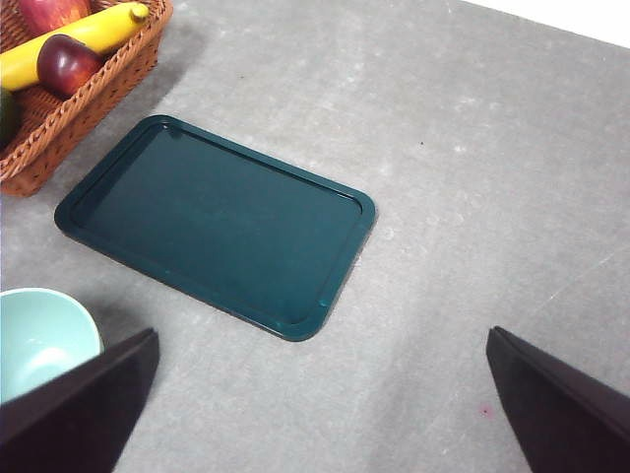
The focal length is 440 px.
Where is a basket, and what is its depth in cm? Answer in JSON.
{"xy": [58, 123], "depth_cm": 39.7}
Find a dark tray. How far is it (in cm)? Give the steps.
Position in the image: (217, 221)
Opposite edges: (98, 163), (348, 277)
Size in the image = √((348 − 98)² + (277 − 163)²) = 275 px
Actual size ≈ 27.3 cm
Distance from the camera = focal length × actual size ÷ size in the image = 440 × 27.3 ÷ 275 = 43.7 cm
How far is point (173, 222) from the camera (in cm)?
41.4
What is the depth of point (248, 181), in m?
0.443
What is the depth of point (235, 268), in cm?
39.0
